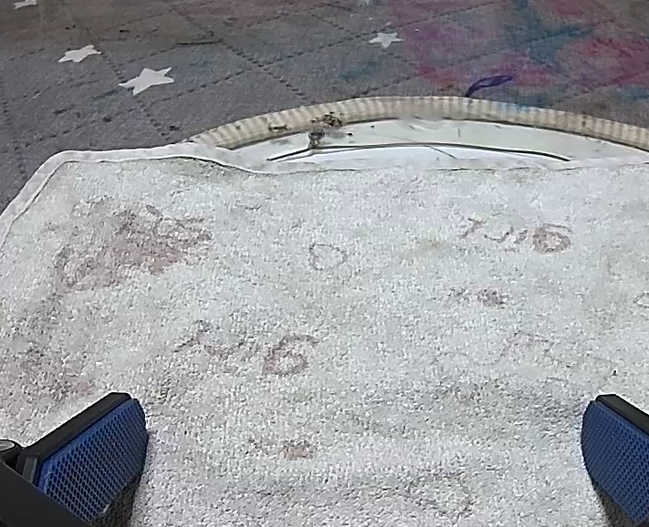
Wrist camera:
Query: how far apart the surface at (x=286, y=268) and the stained white towel seen at (x=387, y=301)
I need it in millimeters. Tell me briefly.
Result: Estimated: 32mm.
Query: Judging by depth only, is the surface at (x=420, y=308) nearer to the viewer than the surface at (x=87, y=160)?
Result: Yes
Query: From where this photo was taken, how far away is the surface at (x=286, y=268) in millimeters? Tell me briefly.
Result: Close to 200mm.
Query: Give me the depth of the stained white towel seen at (x=387, y=301). I need it in millimeters. Tell me briefly.
Result: Around 189mm.
